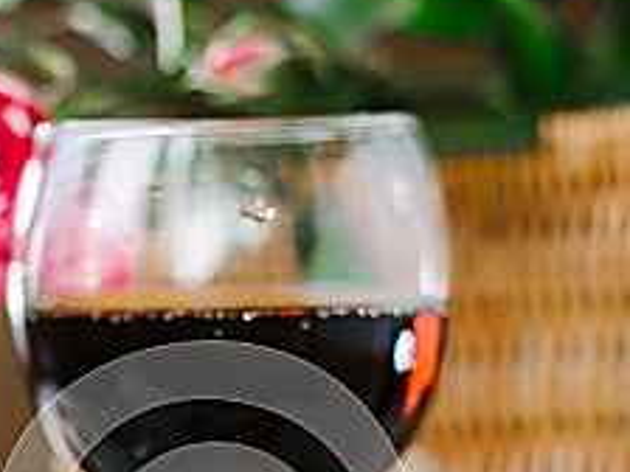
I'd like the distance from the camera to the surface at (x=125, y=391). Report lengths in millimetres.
Roughly 795 mm.

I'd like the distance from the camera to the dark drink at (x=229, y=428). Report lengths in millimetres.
Roughly 789 mm.

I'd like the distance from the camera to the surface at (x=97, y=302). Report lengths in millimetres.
Roughly 805 mm.

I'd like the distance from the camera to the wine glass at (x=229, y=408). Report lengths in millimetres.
Roughly 786 mm.

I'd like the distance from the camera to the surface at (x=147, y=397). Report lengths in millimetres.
Roughly 792 mm.

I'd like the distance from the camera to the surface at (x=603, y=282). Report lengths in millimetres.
Roughly 942 mm.

